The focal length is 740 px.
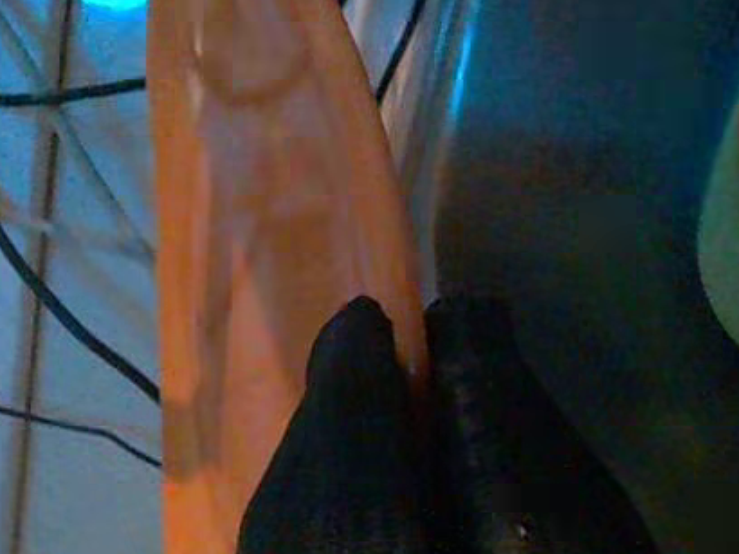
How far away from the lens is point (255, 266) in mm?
195

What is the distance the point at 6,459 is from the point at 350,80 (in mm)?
436

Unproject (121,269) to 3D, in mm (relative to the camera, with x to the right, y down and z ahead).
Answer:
(-144, -4, 418)

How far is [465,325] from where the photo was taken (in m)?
0.08

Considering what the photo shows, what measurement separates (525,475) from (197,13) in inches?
6.38

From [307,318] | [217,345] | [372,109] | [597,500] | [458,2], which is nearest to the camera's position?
[597,500]

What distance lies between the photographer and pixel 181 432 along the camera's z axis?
10.34 inches

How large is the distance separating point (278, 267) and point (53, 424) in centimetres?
32.9

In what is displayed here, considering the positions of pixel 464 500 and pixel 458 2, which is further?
pixel 458 2

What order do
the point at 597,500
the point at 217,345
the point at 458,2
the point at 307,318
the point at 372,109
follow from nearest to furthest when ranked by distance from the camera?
the point at 597,500
the point at 372,109
the point at 307,318
the point at 217,345
the point at 458,2

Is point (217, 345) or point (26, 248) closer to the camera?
point (217, 345)

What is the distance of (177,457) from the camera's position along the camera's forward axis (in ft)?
0.87

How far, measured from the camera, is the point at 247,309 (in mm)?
203

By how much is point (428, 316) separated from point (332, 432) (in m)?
0.02

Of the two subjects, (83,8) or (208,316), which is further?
(83,8)

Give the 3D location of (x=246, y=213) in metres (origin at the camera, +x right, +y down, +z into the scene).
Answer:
(-0.033, -0.017, 0.195)

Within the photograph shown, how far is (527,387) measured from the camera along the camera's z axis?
7.4cm

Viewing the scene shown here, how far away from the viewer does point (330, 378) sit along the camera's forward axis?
0.08 m

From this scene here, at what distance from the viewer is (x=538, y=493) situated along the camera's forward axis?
62mm

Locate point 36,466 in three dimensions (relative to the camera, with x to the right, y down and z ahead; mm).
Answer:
(-211, 120, 454)

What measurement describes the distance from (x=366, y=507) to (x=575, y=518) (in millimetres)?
18

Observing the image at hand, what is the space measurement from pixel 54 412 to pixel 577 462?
43.7 centimetres

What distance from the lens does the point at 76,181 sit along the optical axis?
15.70 inches
